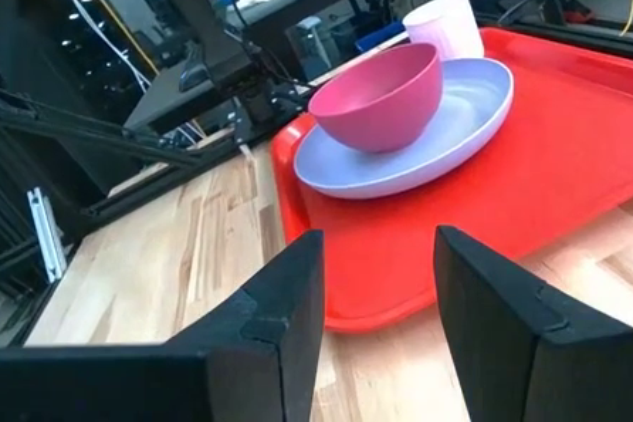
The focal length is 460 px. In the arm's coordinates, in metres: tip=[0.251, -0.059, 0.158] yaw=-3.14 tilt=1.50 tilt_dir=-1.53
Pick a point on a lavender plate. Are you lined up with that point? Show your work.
Lavender plate: pixel (417, 137)
Where the gripper would land if it went straight down: below the image
Error right in the image ~ 0.016 m
Error up in the image ~ 0.353 m
Image right, in the arm's axes = (cos(yaw), sin(yaw)) = (cos(-3.14), sin(-3.14)) = (-1.000, -0.002)
Image up, in the arm's axes = (-sin(yaw), cos(yaw)) = (0.002, -1.000)
Move = error right * image right + error up * image up = 0.016 * (-1.000, -0.002) + 0.353 * (0.002, -1.000) = (-0.015, -0.353) m
Goal = tip + move = (0.251, -0.059) + (-0.015, -0.353) = (0.236, -0.412) m
Distance to move = sqrt((-0.015)**2 + (-0.353)**2) = 0.353 m
Lined up (within 0.02 m)? 0.353 >= 0.02, so no
